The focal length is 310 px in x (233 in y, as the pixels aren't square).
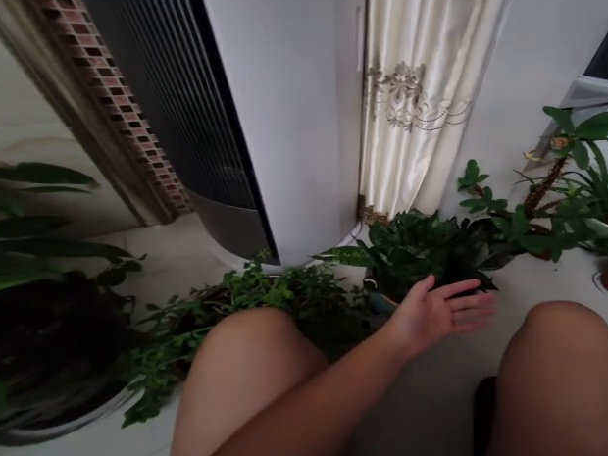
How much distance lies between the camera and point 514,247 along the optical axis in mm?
569

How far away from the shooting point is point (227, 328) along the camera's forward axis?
15.29 inches

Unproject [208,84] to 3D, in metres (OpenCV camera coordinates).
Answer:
(-0.139, -0.289, 0.506)

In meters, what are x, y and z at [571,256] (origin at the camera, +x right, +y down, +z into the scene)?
(0.920, 0.153, 0.868)

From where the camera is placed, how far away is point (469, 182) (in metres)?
0.77

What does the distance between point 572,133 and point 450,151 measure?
0.890 ft

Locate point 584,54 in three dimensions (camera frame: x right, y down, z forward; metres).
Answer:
(0.726, -0.618, 0.559)

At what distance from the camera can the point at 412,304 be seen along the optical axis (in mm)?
336

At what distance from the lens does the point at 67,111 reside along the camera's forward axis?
2.908ft

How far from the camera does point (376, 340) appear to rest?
327 mm

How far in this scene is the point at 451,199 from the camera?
856 mm

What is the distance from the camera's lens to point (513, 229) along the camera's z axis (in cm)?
59.8

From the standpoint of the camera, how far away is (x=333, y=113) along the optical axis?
24.56 inches

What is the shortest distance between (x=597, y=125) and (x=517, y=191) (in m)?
0.74

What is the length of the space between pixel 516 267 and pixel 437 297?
79.9cm

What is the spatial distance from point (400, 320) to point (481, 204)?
0.56 m

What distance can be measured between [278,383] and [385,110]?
2.197 feet
